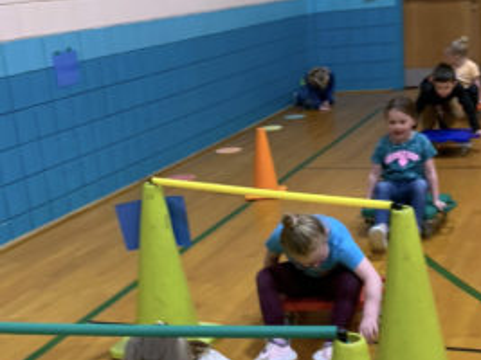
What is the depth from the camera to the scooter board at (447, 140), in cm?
562.1
